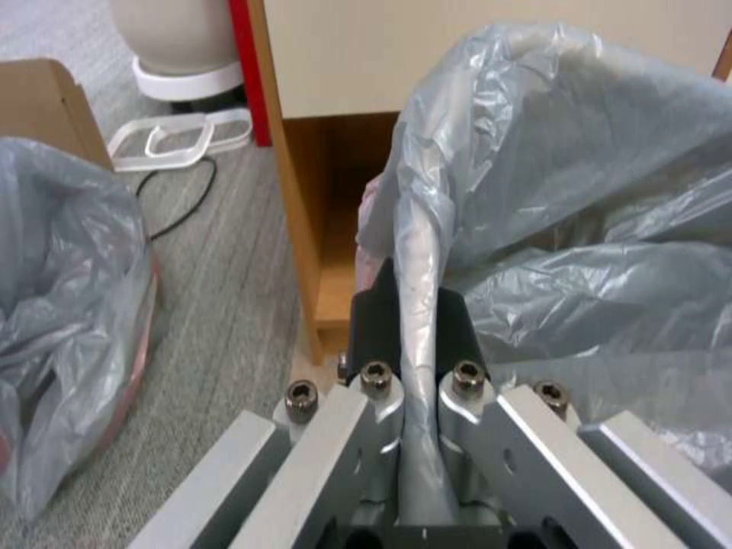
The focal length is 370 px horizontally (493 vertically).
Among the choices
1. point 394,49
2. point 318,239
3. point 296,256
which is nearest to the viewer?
point 394,49

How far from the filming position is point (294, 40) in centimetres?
29.2

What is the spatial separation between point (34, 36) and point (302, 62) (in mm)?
1916

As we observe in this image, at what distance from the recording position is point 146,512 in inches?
16.33

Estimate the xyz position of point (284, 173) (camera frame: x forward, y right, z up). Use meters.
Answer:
(0.357, -0.078, 0.073)

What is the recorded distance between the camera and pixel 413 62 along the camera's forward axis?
0.987 feet

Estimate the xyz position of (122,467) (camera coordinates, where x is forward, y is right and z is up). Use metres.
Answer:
(0.444, -0.293, -0.174)

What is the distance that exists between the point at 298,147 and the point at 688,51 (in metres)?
0.340

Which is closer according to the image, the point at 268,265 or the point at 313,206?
the point at 313,206

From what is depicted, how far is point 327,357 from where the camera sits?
0.517m

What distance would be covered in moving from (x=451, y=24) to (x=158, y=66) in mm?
871

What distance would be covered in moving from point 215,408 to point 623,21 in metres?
0.522

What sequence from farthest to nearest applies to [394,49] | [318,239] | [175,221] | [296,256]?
[175,221]
[318,239]
[296,256]
[394,49]

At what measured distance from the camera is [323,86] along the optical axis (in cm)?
31.2

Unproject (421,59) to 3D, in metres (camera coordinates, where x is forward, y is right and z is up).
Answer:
(0.299, 0.044, 0.130)

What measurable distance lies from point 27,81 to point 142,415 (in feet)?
1.675

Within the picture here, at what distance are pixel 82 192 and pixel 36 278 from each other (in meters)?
0.108

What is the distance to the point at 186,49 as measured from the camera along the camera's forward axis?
872 millimetres

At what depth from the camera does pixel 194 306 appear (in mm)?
596

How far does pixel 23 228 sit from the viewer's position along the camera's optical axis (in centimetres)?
49.5

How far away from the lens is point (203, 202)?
76.3cm

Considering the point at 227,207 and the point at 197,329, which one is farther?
the point at 227,207
